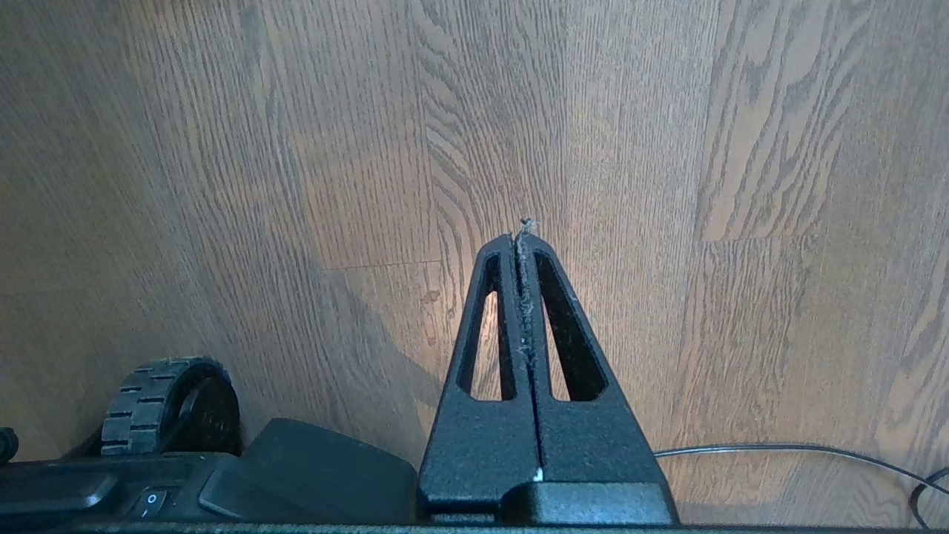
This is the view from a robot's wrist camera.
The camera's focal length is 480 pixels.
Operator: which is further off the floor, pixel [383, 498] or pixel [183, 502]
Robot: Pixel [183, 502].
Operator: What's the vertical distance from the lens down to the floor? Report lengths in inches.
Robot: 17.4in.
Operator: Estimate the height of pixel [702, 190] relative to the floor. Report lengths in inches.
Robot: 0.0in.
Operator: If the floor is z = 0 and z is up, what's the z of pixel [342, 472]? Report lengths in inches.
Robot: 3.3in.
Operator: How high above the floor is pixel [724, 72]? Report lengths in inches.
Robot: 0.0in.
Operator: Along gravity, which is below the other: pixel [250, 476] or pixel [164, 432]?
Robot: Pixel [164, 432].
